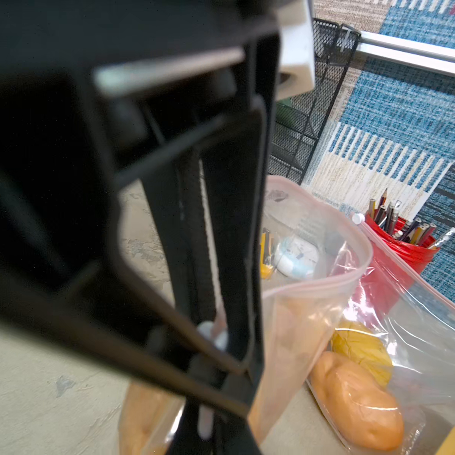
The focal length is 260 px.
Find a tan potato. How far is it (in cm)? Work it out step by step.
Position in the image: (361, 408)
Edges: (334, 424), (377, 383)
Size in pixels = sqrt((377 - 334)**2 + (424 - 383)**2) = 59 px
Real size ~ 5.8 cm
Distance = focal length * real size / size in pixels = 260 * 5.8 / 59 = 25.6 cm
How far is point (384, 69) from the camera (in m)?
0.48
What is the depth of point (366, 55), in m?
0.48
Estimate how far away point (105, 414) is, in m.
0.24
